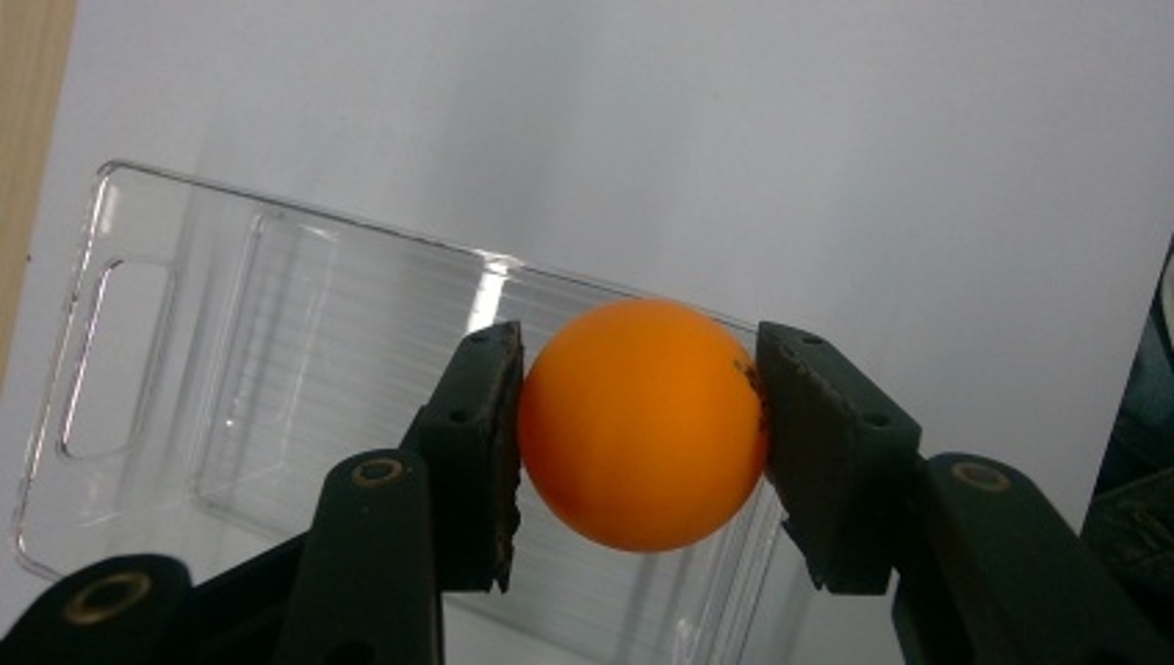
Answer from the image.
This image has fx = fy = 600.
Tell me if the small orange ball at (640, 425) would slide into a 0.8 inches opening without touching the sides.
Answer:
No.
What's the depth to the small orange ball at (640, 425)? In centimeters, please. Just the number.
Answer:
7.4
